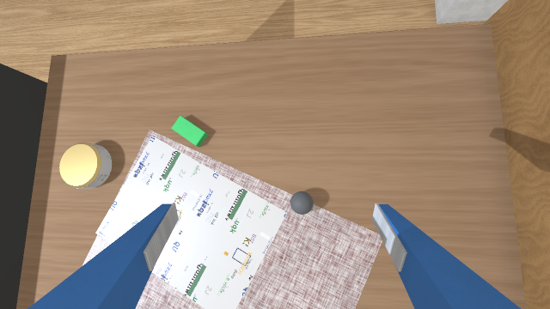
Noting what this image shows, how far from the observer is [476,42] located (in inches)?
17.29

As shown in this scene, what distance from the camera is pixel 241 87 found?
485 millimetres

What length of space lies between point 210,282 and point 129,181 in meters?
0.242

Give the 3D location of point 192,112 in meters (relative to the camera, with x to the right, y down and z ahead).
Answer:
(-0.157, -0.080, 0.490)

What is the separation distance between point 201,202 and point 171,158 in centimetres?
10.4

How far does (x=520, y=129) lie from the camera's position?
1.252ft

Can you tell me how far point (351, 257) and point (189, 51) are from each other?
483mm

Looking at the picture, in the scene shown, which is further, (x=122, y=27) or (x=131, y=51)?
(x=122, y=27)

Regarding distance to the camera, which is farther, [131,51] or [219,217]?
[131,51]

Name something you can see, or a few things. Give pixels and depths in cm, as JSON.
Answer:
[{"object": "block", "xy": [190, 131], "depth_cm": 46.7}, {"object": "can", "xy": [85, 166], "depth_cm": 46.5}, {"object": "ball", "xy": [302, 202], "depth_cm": 40.2}]

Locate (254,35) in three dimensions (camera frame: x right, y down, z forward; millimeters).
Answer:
(-100, -589, 1268)

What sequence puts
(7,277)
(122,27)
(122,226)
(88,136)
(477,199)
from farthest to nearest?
1. (122,27)
2. (7,277)
3. (88,136)
4. (122,226)
5. (477,199)

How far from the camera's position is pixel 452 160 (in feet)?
1.370

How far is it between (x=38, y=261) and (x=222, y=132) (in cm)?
43.0

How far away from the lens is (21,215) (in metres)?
0.654

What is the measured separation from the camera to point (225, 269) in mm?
440

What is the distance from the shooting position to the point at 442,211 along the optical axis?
16.09 inches

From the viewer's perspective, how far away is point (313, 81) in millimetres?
468
